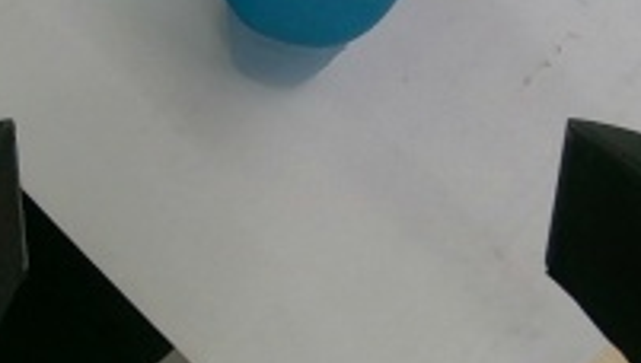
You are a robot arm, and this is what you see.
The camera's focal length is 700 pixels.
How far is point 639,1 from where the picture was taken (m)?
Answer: 0.34 m.
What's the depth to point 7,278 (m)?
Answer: 0.09 m.
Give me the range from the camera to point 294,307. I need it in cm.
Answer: 34 cm.
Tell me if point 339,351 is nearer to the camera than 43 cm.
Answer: Yes.
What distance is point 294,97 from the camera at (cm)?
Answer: 33 cm.
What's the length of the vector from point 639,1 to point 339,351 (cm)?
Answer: 22 cm.
